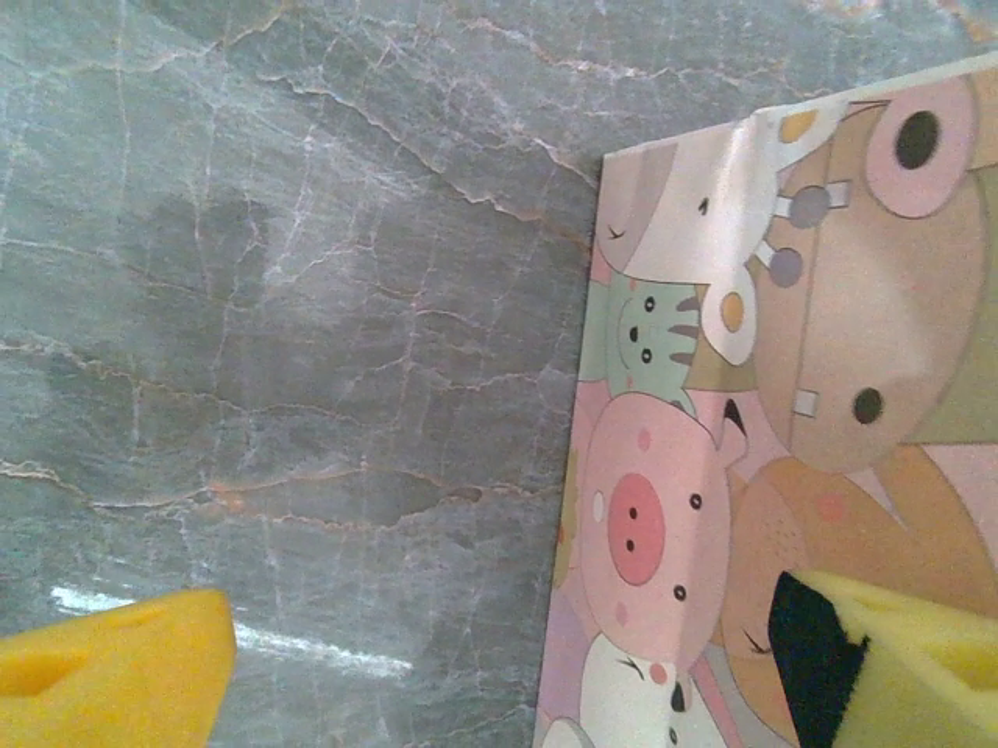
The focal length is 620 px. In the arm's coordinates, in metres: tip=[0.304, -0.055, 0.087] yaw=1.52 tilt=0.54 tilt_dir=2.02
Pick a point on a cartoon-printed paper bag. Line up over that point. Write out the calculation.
Cartoon-printed paper bag: pixel (788, 396)
Going straight down, the gripper lands at: (362, 454)
Gap right in the image ≈ 0.063 m
Gap up in the image ≈ 0.024 m
Image right, in the arm's axes = (cos(yaw), sin(yaw)) = (cos(1.52), sin(1.52)) = (0.051, 0.999)
Image up, in the arm's axes = (-sin(yaw), cos(yaw)) = (-0.999, 0.051)
Move = gap right × image right + gap up × image up = 0.063 × (0.051, 0.999) + 0.024 × (-0.999, 0.051) = (-0.021, 0.064) m
Target = tip + move = (0.304, -0.055) + (-0.021, 0.064) = (0.283, 0.009) m
Distance to move = √((-0.021)² + 0.064²) = 0.067 m
Already lined up (within 0.02 m)? 0.067 ≥ 0.02, so no
